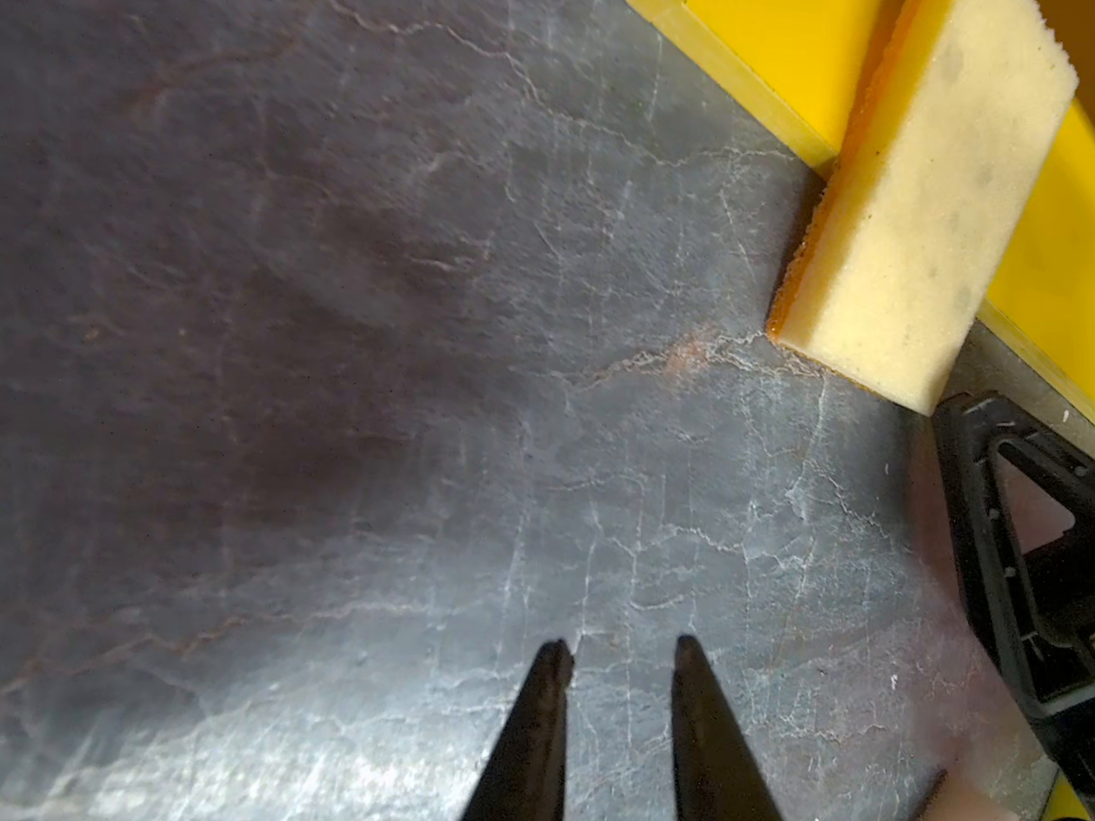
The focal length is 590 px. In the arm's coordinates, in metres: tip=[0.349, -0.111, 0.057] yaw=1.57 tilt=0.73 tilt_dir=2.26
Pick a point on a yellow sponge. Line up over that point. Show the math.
Yellow sponge: pixel (953, 129)
Spot straight below the gripper: (493, 572)
Offset right in the image ≈ 0.127 m
Offset up in the image ≈ 0.105 m
Image right, in the arm's axes = (cos(yaw), sin(yaw)) = (cos(1.57), sin(1.57)) = (0.001, 1.000)
Image up, in the arm's axes = (-sin(yaw), cos(yaw)) = (-1.000, 0.001)
Move = offset right * image right + offset up * image up = 0.127 * (0.001, 1.000) + 0.105 * (-1.000, 0.001) = (-0.105, 0.127) m
New position = tip + move = (0.349, -0.111) + (-0.105, 0.127) = (0.244, 0.016) m
Distance to move = sqrt((-0.105)^2 + 0.127^2) = 0.165 m
Lined up before moving (within 0.02 m)? 0.165 >= 0.02, so no
